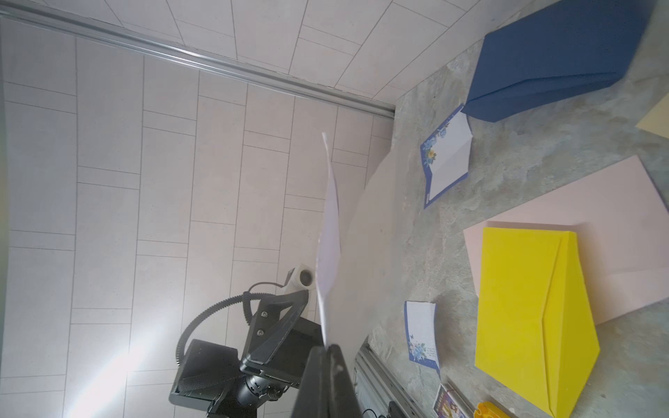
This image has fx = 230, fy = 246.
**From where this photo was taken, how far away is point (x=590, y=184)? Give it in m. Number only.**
0.28

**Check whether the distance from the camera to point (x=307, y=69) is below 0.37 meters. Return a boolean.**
False

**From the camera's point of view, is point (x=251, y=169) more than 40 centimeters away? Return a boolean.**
True

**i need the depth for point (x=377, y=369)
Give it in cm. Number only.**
68

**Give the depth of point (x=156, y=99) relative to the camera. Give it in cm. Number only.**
61

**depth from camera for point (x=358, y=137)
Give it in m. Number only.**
0.75

